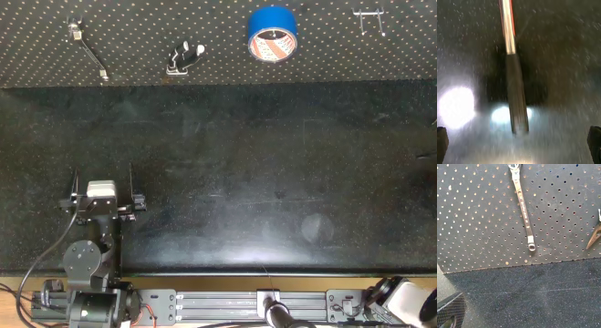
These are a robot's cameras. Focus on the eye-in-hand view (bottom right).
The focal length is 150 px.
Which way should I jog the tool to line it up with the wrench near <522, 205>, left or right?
left
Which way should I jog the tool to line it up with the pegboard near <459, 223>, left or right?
left
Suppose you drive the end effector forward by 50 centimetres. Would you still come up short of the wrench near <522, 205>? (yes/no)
no
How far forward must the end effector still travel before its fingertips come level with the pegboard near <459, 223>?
10.3 inches
